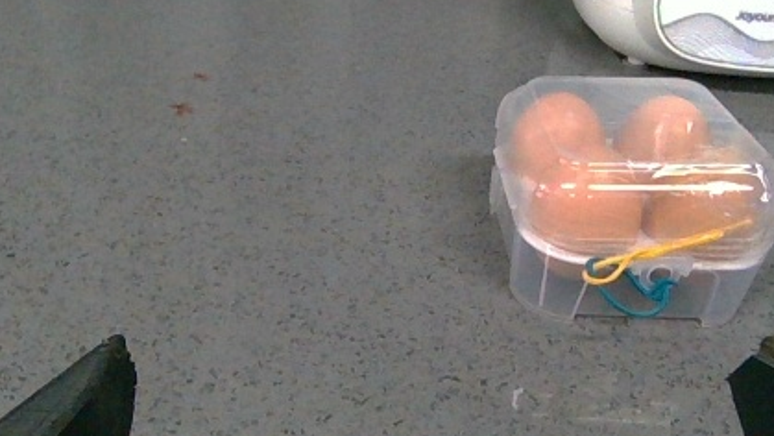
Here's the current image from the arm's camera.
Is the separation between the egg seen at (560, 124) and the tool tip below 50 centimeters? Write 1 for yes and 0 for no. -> 1
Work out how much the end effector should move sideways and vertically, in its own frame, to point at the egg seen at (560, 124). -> 6.9 centimeters to the right and 5.0 centimeters down
